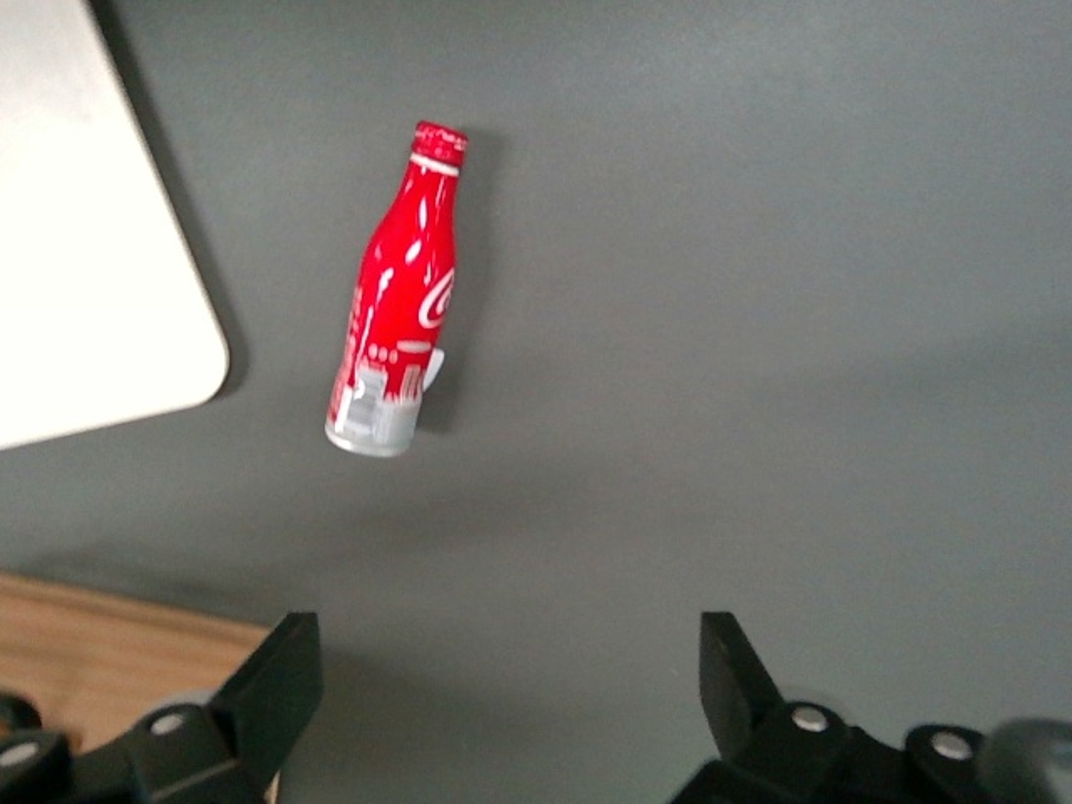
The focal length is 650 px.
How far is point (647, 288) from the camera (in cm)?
38.7
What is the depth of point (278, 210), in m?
0.38
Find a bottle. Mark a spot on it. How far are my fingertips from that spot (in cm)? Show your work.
Where the fingertips would meet: at (503, 624), depth: about 15.5 cm
Bottle: at (407, 267), depth: about 34.1 cm
Forward = object depth - fingertip depth = 34.1 - 15.5 = 18.6 cm
Right of the fingertips: about -6.2 cm
Down from the fingertips: about -12.5 cm
Total distance = sqrt(forward^2 + right^2 + down^2) = sqrt(18.6^2 + (-6.2)^2 + (-12.5)^2) = 23.3 cm
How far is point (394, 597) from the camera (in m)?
0.46
